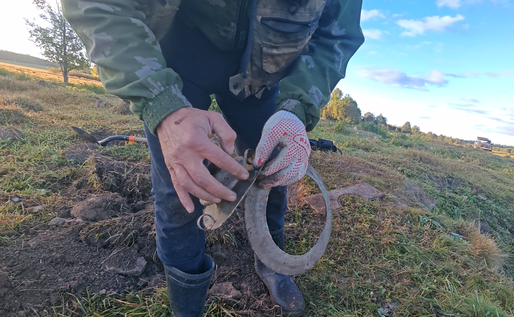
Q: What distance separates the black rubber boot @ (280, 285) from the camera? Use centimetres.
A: I'd say 88.2 centimetres.
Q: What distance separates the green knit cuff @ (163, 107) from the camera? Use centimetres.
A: I'd say 52.4 centimetres.
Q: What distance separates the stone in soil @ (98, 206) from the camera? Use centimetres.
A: I'd say 109.0 centimetres.
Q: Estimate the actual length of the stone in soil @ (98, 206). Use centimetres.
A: I'd say 18.8 centimetres.
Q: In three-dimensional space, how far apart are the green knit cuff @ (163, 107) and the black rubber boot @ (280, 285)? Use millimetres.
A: Just about 608 millimetres.
